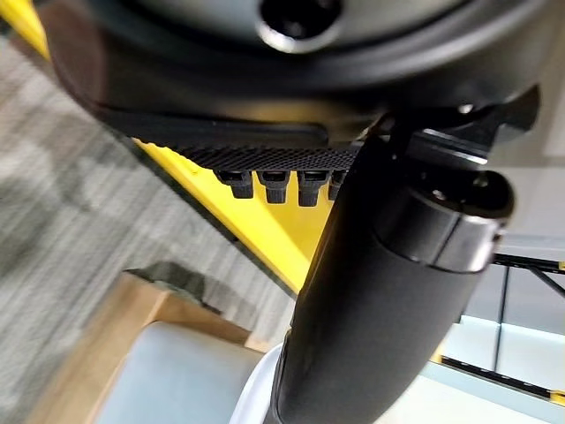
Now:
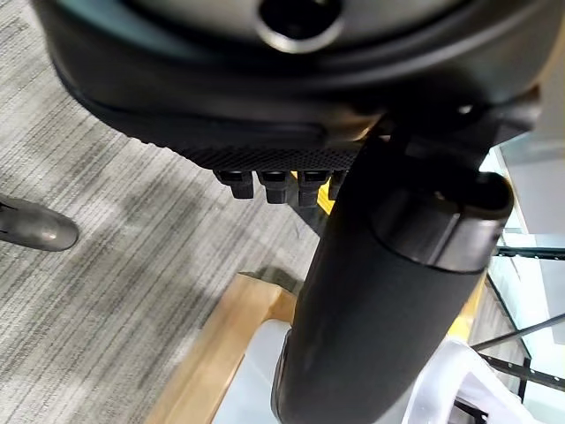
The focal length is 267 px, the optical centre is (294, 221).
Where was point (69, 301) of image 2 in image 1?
out of view
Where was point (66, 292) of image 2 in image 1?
out of view
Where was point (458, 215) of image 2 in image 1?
on the gripper
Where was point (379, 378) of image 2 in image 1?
on the gripper
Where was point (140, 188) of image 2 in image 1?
out of view
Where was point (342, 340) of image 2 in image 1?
on the gripper
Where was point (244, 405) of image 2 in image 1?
[125, 402]
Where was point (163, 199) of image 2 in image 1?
[25, 198]
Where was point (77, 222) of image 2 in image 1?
out of view
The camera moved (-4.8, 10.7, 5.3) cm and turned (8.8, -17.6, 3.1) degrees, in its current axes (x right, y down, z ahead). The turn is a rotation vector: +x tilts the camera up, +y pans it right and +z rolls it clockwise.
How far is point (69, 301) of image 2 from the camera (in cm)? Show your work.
Same point in image 1: out of view, so can't triangulate
Depth: about 43.9 cm
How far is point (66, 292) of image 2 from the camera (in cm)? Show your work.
Same point in image 1: out of view, so can't triangulate
Depth: about 43.7 cm
